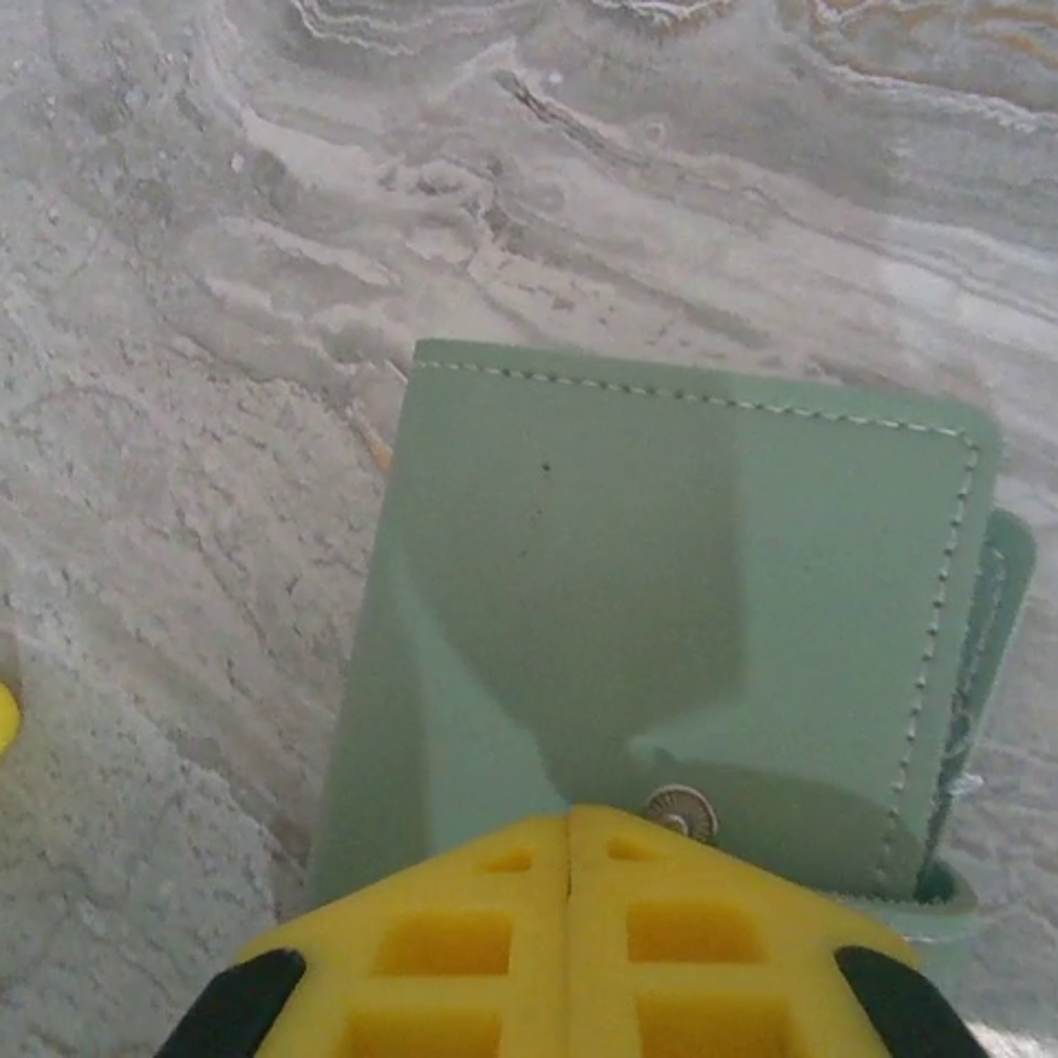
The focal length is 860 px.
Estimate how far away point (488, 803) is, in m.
0.104
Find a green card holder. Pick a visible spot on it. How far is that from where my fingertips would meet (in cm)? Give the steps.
Where the fingertips would meet: pixel (568, 856), depth ~ 9.3 cm
Green card holder: pixel (728, 585), depth ~ 9.7 cm
Ahead = object depth - fingertip depth = 9.7 - 9.3 = 0.4 cm
Right of the fingertips ~ 1.8 cm
Down from the fingertips ~ -2.9 cm
Total distance = sqrt(ahead**2 + right**2 + down**2) = sqrt(0.4**2 + 1.8**2 + (-2.9)**2) = 3.4 cm
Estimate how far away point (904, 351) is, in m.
0.108
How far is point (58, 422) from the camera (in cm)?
14.7
